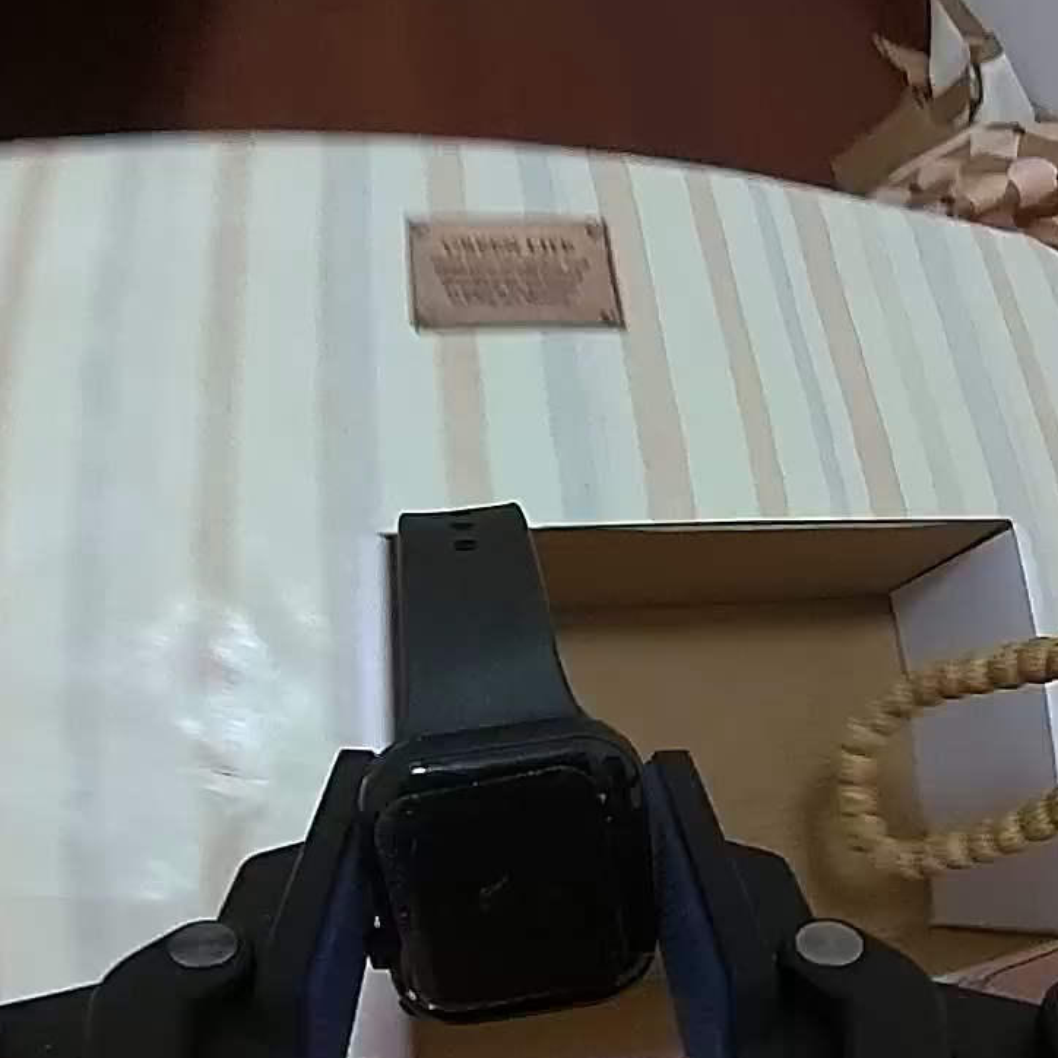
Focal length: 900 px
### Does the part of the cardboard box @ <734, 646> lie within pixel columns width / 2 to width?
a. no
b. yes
b.

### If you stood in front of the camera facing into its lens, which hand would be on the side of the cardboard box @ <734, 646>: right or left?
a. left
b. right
a.

